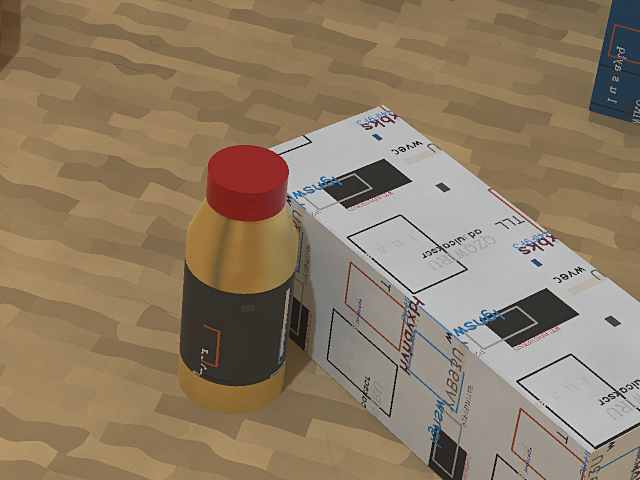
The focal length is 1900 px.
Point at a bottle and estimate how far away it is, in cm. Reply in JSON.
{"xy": [238, 284], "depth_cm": 70.7}
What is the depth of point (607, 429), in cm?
65.9
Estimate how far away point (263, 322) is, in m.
0.721
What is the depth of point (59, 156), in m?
0.870
